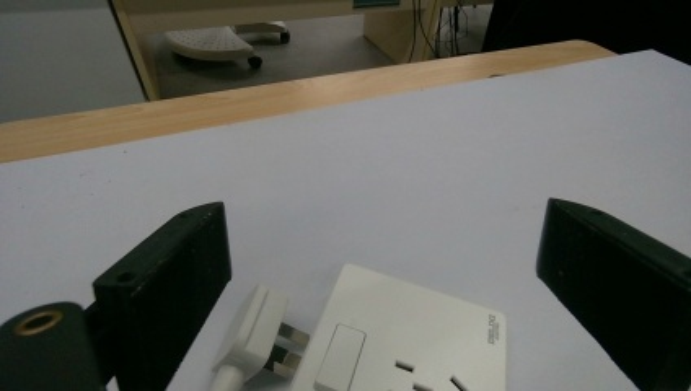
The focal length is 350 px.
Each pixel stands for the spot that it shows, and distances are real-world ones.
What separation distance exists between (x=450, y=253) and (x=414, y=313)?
0.225 feet

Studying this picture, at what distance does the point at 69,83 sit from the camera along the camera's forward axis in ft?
3.57

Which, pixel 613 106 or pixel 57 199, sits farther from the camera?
pixel 613 106

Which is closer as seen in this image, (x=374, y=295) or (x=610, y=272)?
(x=610, y=272)

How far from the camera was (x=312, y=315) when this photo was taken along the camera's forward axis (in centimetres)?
19.0

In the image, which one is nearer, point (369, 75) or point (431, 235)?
point (431, 235)

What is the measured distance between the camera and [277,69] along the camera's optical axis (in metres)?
1.70

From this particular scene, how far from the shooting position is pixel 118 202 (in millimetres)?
235

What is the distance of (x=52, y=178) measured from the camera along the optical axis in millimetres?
247

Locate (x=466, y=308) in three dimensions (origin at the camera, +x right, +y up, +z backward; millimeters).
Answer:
(60, -56, -173)

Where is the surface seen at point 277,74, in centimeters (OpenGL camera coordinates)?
(-31.3, 57.2, -166.7)

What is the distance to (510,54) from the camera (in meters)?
0.51

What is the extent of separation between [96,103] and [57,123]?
102.5 cm

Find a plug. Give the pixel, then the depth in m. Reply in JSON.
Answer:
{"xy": [258, 333], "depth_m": 0.148}

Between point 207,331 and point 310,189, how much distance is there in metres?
0.12

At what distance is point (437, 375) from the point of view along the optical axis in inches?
5.87

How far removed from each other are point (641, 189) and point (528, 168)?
90 mm

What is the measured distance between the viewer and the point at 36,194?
0.23 m

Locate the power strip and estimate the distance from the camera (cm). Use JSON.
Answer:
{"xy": [416, 342], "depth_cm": 15.9}
